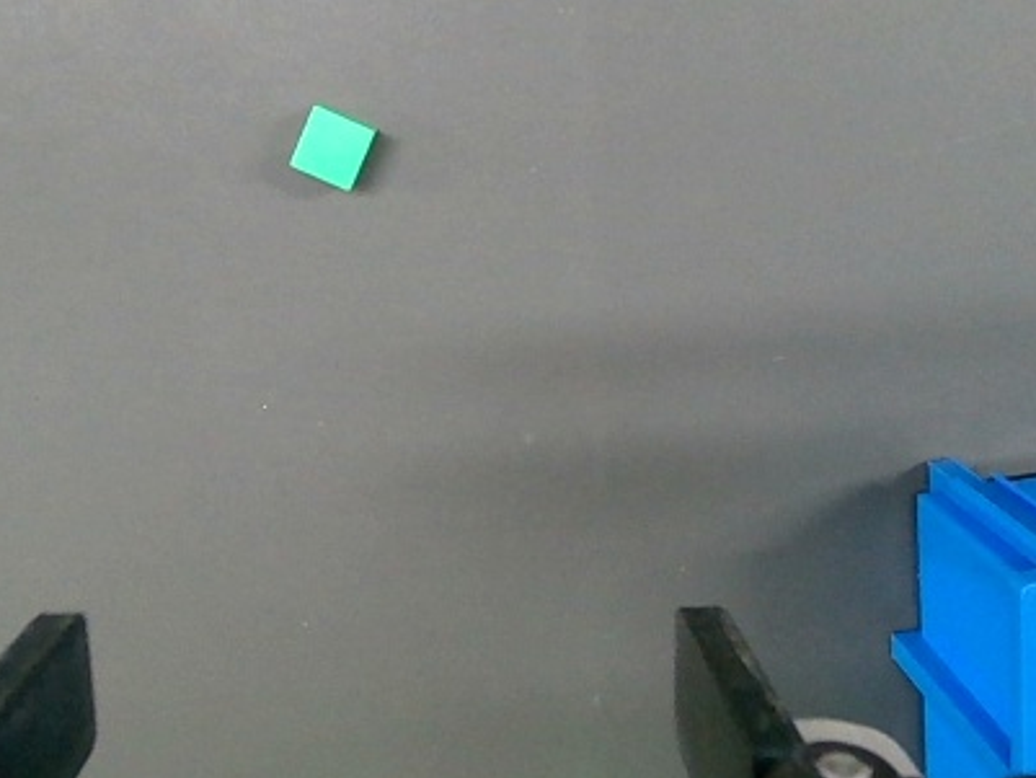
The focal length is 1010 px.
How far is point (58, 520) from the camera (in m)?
0.599
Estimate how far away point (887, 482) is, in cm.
60.9
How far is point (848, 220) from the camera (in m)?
0.577
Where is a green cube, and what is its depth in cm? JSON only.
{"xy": [334, 146], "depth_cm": 53.9}
